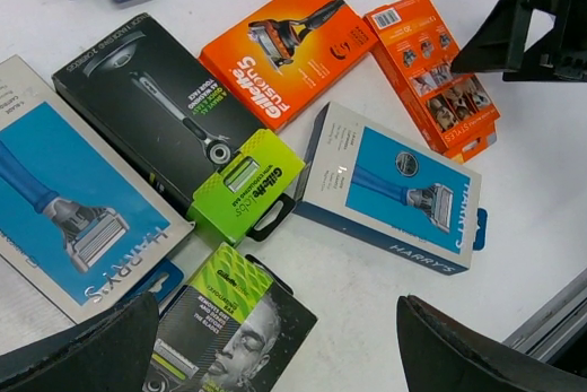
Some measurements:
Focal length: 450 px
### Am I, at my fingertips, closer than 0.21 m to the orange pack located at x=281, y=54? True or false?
False.

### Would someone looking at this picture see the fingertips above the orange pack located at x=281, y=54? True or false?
False.

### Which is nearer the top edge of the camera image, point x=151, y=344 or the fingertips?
The fingertips.

